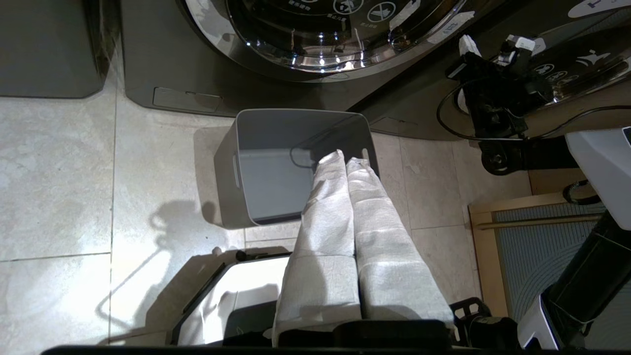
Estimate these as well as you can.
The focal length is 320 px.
(1) What's the straight distance from the raised ribbed platform at 543,236 over to the basket at 224,168? Report lengths in cm.
Solution: 120
(2) Of the basket at 224,168 and the raised ribbed platform at 543,236, is the latter farther from the camera? (Y/N)
Solution: Y.
(3) What is the true 3D distance from the surface at 284,151 to the surface at 173,220? Report lengths in cm.
Solution: 40
(4) the camera and the surface at 375,117 more than 300 centimeters apart? (Y/N)
Solution: N.
